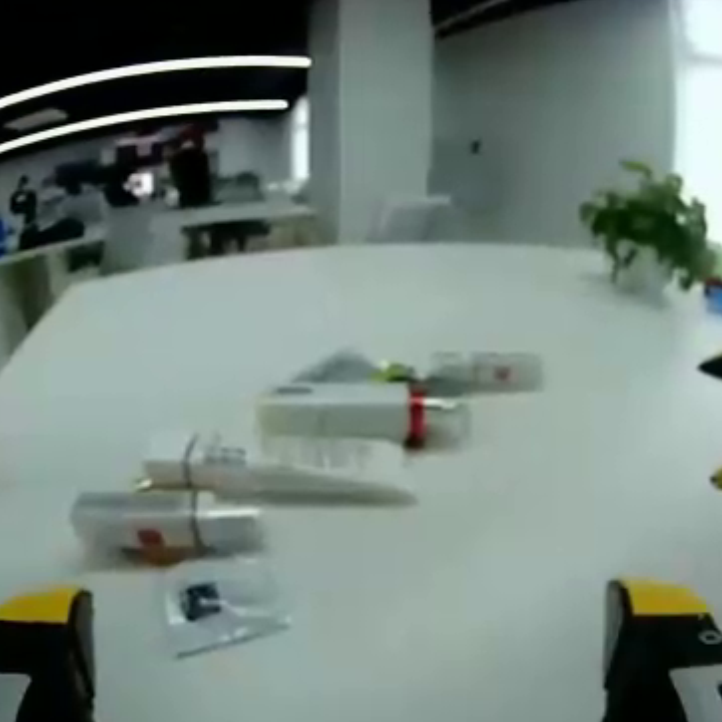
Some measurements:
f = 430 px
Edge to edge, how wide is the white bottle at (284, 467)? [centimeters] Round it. 4
